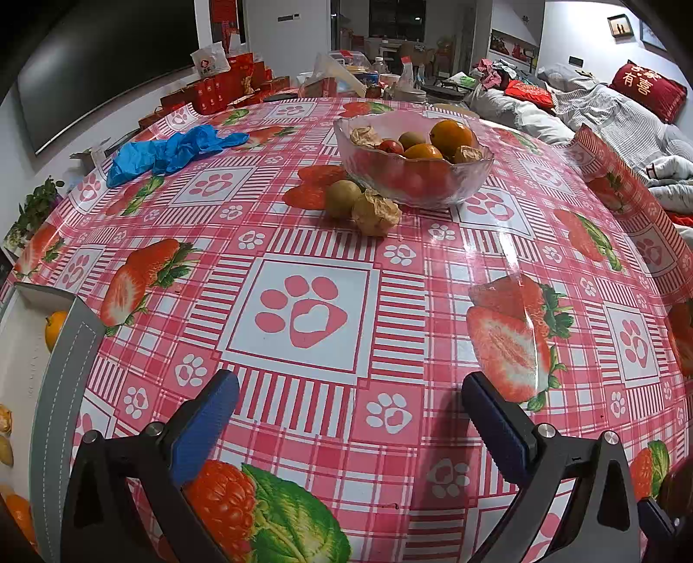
the spot at pixel (541, 420) vs the spot at pixel (340, 72) closest: The spot at pixel (541, 420)
the spot at pixel (342, 215) vs the spot at pixel (549, 184) closest: The spot at pixel (342, 215)
the spot at pixel (451, 379) vs the spot at pixel (303, 299) closest: The spot at pixel (451, 379)
sensor-to-spot at pixel (525, 374) distance: 11.3 centimetres
range the spot at pixel (342, 215) to the spot at pixel (541, 420): 17.2 centimetres
distance from the spot at pixel (451, 379) to the spot at pixel (525, 374): 4.4 centimetres
real distance the spot at pixel (303, 299) to the spot at pixel (549, 184): 32.4 centimetres
